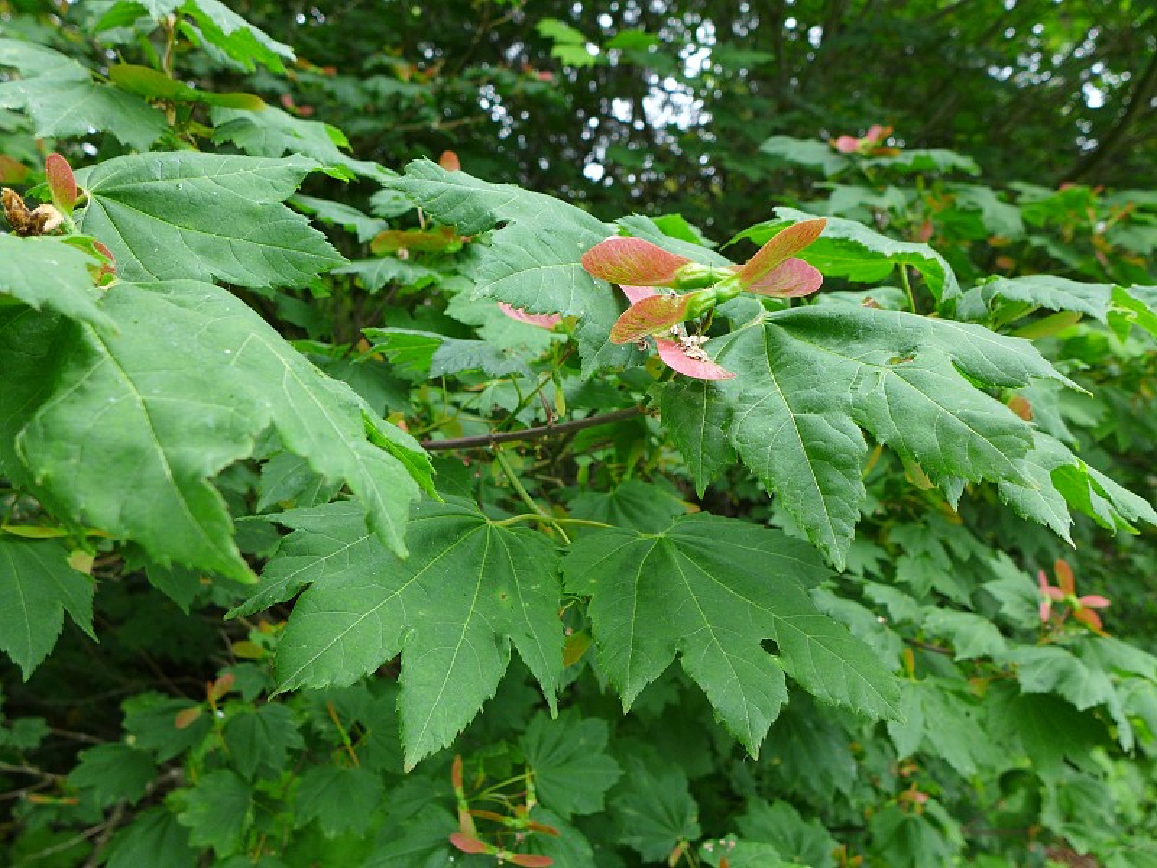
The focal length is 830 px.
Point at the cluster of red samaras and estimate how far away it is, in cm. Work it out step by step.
Location: (699, 298)
Opposite edges: (508, 316), (814, 269)
Span in pixels = sqrt((814 - 508)^2 + (316 - 269)^2) = 310 px
Physical span ≈ 6.6 cm
Depth = focal length * physical span / span in pixels = 830 * 6.6 / 310 = 17.7 cm
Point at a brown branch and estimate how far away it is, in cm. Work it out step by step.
Location: (532, 433)
Opposite edges: (423, 447), (642, 413)
Span in pixels = sqrt((642 - 423)^2 + (447 - 413)^2) = 222 px
Physical span ≈ 6.2 cm
Depth = focal length * physical span / span in pixels = 830 * 6.2 / 222 = 23.2 cm
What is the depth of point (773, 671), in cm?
17.8
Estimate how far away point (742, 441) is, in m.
0.168
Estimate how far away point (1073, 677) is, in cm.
31.4
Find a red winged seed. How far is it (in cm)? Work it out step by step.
Location: (632, 262)
Opposite edges: (583, 258), (689, 264)
Span in pixels = sqrt((689 - 583)^2 + (264 - 258)^2) = 106 px
Physical span ≈ 2.3 cm
Depth = focal length * physical span / span in pixels = 830 * 2.3 / 106 = 18.0 cm
